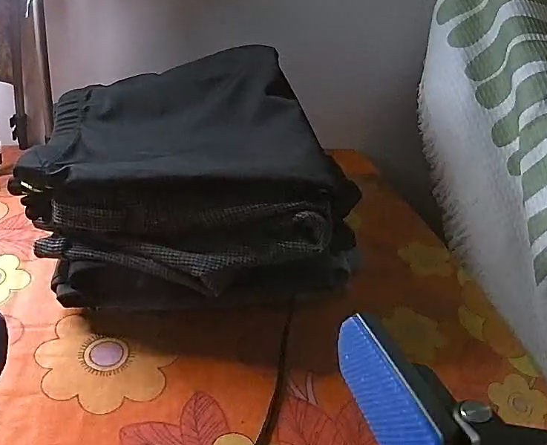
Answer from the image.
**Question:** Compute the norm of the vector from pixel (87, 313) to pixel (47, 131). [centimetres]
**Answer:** approximately 25.8cm

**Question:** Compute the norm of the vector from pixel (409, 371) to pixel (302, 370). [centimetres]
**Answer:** approximately 24.8cm

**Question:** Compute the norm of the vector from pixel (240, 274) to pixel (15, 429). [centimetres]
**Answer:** approximately 18.2cm

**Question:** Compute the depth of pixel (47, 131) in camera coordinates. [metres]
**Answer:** approximately 0.481m

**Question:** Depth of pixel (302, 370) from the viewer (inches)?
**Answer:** approximately 12.8in

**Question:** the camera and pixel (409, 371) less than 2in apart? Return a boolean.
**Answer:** false

